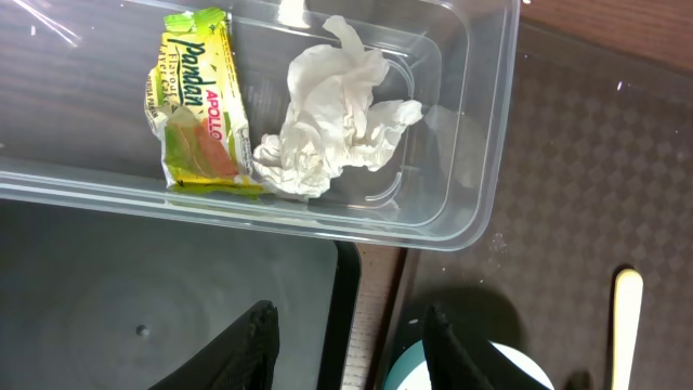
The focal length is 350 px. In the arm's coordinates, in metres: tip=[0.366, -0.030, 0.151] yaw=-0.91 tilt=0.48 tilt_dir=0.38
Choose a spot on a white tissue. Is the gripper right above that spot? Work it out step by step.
White tissue: pixel (340, 133)
Where the gripper would land: (316, 243)
Error right in the image ≈ 0.011 m
Error up in the image ≈ 0.070 m
Image right, in the arm's axes = (cos(yaw), sin(yaw)) = (cos(-0.91), sin(-0.91)) = (0.614, -0.790)
Image up, in the arm's axes = (-sin(yaw), cos(yaw)) = (0.790, 0.614)
Move = error right × image right + error up × image up = 0.011 × (0.614, -0.790) + 0.070 × (0.790, 0.614) = (0.062, 0.034) m
Goal = tip + move = (0.366, -0.030) + (0.062, 0.034) = (0.428, 0.004) m
Distance to move = √(0.062² + 0.034²) = 0.071 m
Lined up (within 0.02 m)? 0.071 ≥ 0.02, so no
